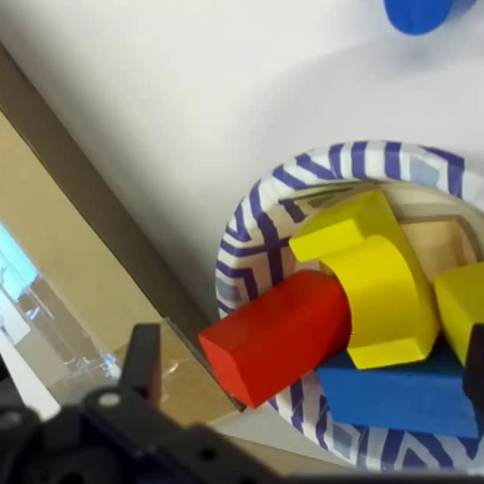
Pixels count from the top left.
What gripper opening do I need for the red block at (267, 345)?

3.7 cm

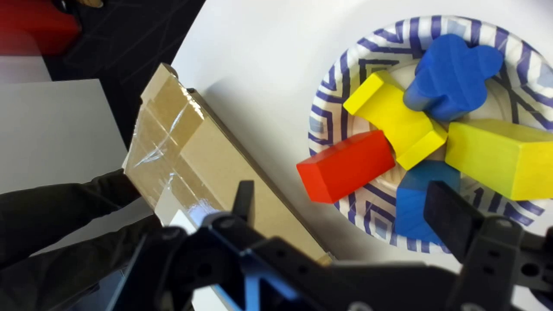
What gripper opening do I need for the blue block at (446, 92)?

3.7 cm

